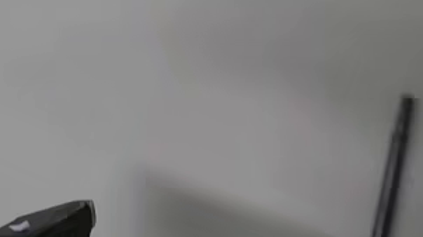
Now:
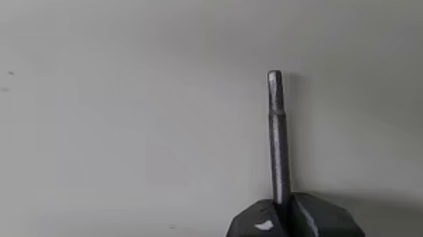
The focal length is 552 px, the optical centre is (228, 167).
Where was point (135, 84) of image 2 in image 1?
[262, 99]
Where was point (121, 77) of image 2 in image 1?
[249, 93]
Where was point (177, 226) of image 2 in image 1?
[296, 230]
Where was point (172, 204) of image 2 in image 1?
[293, 209]
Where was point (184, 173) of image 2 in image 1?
[304, 181]
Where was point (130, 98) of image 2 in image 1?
[257, 112]
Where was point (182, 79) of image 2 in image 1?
[306, 96]
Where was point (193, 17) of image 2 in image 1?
[318, 40]
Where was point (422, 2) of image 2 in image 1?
out of view
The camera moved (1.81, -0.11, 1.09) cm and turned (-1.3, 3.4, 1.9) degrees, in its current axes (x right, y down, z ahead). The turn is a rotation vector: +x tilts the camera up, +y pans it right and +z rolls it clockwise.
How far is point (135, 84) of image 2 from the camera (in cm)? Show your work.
In image 1: (262, 99)
Lens distortion: small
Without the rotation = (262, 99) rotated by (1.3, -3.4, -1.9) degrees = (227, 86)
Shift in x = 227 - 135 = 92 px
Pixels from centre = 227 - 228 = -1 px
Depth = (focal length * move right - pixels from centre * move ahead) / shift = (552 * 1.81 - (-1) * 1.09) / 92 = (999.12 - (-1.09)) / 92 = 1000.21 / 92 = 10.9 cm
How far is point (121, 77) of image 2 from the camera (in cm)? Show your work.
In image 1: (249, 93)
Lens distortion: small
Without the rotation = (249, 93) rotated by (1.3, -3.4, -1.9) degrees = (214, 80)
Shift in x = 214 - 121 = 93 px
Pixels from centre = 214 - 228 = -14 px
Depth = (focal length * move right - pixels from centre * move ahead) / shift = (552 * 1.81 - (-14) * 1.09) / 93 = (999.12 - (-15.26)) / 93 = 1014.38 / 93 = 10.9 cm
